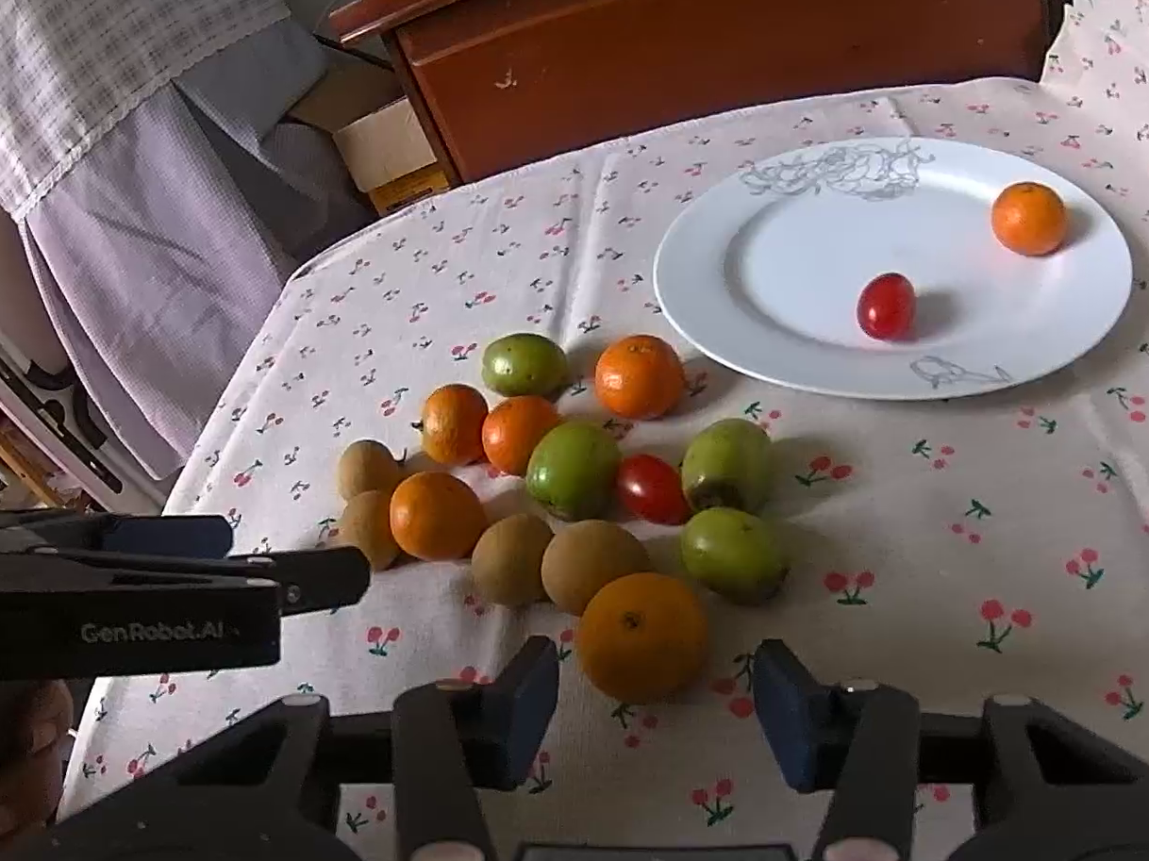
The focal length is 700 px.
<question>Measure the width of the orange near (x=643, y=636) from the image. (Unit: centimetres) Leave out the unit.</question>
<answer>3.3</answer>
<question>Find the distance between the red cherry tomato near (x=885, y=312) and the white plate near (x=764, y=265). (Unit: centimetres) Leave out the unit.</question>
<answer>7.9</answer>
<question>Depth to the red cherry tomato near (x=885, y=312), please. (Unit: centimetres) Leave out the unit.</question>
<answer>23.1</answer>
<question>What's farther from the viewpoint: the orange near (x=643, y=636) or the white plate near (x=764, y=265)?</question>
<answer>white plate</answer>
